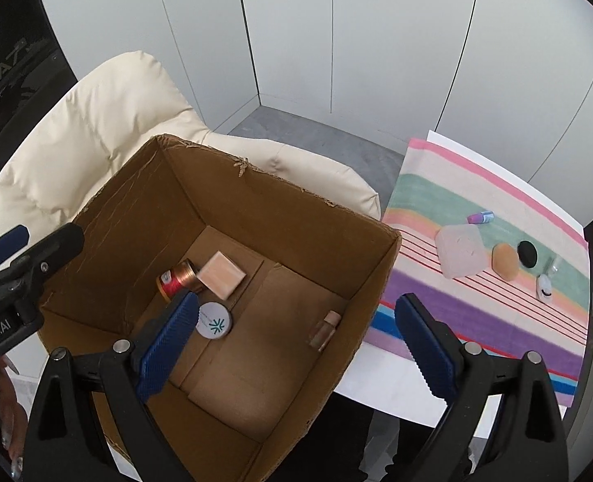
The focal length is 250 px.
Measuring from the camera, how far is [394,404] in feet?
0.872

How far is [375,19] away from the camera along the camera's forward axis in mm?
562

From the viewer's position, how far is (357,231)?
8.14 inches

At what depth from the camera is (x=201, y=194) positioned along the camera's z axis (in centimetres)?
32.9

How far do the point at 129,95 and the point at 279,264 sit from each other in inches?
15.28

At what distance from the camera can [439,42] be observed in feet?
1.679

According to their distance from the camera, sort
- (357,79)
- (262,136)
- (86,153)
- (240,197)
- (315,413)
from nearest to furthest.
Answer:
1. (315,413)
2. (240,197)
3. (86,153)
4. (357,79)
5. (262,136)

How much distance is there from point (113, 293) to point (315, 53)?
40.55 inches

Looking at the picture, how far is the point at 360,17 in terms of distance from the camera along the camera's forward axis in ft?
1.906

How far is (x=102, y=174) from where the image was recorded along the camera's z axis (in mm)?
347

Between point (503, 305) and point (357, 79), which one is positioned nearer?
point (503, 305)

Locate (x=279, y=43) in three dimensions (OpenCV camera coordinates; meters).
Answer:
(-0.070, -0.836, 0.835)

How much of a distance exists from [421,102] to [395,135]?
219 mm

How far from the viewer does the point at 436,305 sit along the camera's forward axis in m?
0.317

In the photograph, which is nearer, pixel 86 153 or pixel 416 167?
pixel 86 153

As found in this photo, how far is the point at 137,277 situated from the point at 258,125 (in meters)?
1.041

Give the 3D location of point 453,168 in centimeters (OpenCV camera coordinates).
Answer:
(31.6, -13.9, 42.0)

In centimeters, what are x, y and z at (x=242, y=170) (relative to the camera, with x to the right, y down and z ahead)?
(-4.9, -6.4, 22.1)

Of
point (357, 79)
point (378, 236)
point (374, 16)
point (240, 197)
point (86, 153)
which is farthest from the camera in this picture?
point (357, 79)

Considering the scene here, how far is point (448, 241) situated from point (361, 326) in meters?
0.254

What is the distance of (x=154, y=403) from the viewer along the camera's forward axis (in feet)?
0.738

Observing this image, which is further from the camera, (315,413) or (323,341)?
(323,341)

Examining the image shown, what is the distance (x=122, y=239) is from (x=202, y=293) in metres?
0.152
